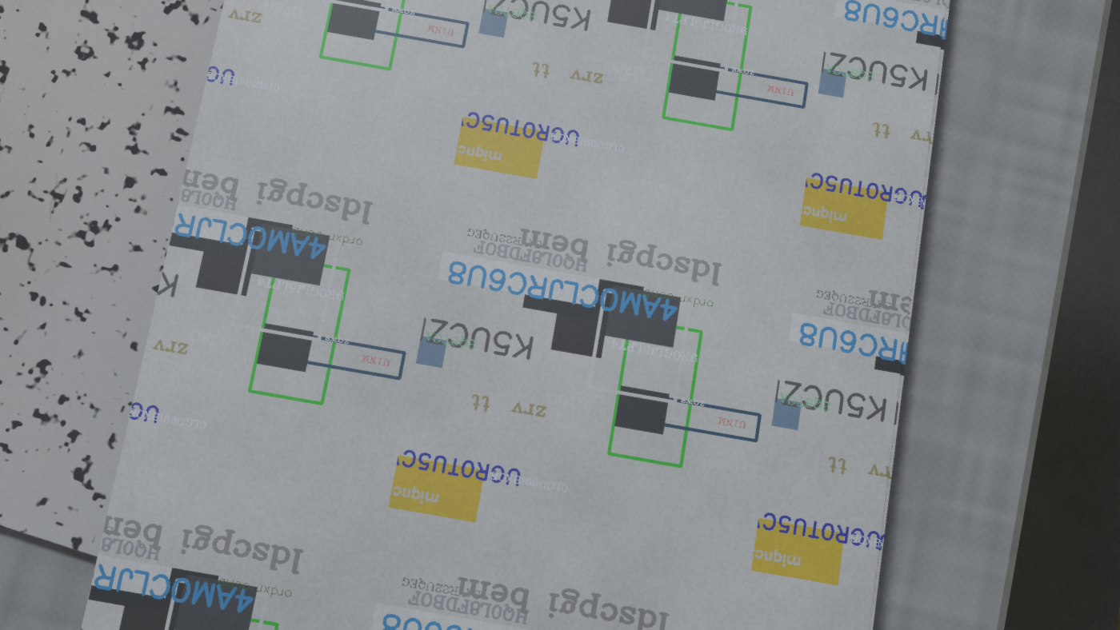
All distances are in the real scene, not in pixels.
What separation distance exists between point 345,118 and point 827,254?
0.104 m

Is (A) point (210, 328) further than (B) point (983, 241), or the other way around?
(B) point (983, 241)

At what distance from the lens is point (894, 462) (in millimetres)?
430

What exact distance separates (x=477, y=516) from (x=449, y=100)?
0.289 ft

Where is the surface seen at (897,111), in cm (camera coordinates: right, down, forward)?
(7.2, -4.3, 42.9)

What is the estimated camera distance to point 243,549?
0.397 meters

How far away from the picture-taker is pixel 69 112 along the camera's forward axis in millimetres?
437

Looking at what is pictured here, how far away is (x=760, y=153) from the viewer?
16.74 inches

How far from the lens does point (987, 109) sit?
0.452 m

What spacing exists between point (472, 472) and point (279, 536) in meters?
0.040

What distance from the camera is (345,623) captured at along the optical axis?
0.395m

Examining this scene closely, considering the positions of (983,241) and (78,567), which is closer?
(78,567)

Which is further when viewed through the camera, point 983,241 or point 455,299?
point 983,241

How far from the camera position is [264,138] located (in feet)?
1.376

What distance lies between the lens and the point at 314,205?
416 mm

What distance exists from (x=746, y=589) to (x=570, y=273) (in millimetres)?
73

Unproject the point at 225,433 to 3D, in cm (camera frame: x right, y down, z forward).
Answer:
(-6.7, 2.4, 40.3)

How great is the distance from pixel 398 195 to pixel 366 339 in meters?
0.031

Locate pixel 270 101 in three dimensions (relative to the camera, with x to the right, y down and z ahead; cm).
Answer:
(-6.0, -4.5, 42.2)

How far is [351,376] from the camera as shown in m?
0.407
